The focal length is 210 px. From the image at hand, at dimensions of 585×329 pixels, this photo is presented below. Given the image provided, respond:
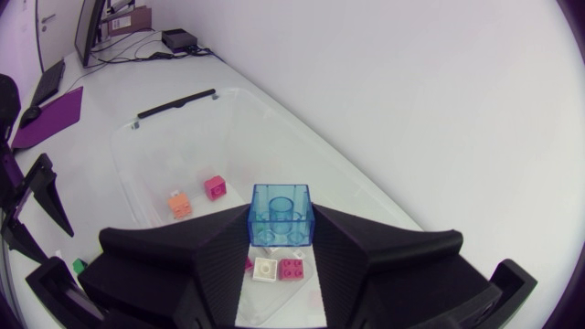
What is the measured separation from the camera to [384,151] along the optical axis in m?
0.433

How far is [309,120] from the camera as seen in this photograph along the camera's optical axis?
55.9cm

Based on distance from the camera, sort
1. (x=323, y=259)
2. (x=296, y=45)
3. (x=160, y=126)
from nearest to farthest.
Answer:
(x=323, y=259), (x=160, y=126), (x=296, y=45)

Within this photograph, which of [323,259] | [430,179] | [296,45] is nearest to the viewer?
[323,259]

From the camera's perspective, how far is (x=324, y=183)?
0.226 meters

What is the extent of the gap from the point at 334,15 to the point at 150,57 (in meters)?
0.716

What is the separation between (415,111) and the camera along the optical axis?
0.349m

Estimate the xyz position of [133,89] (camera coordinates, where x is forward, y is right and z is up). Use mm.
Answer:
(500, -466, 202)

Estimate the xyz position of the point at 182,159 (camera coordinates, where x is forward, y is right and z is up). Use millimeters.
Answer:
(266, -142, -8)

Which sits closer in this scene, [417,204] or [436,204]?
[436,204]

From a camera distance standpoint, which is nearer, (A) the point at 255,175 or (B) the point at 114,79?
(A) the point at 255,175

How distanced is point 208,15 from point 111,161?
708 millimetres

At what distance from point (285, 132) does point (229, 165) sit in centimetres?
14.0

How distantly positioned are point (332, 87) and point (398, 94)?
0.161 m

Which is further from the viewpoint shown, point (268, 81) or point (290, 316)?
point (268, 81)

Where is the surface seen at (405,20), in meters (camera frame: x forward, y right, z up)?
(0.284, 0.230, 0.253)

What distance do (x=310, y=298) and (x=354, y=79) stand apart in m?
0.431

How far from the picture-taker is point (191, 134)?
0.256 metres

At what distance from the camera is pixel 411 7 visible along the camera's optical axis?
0.259 metres

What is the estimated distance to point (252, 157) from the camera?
29.3 cm

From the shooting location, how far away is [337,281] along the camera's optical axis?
0.058 m

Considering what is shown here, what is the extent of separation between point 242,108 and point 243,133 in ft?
0.121

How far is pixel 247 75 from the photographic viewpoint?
2.206 ft
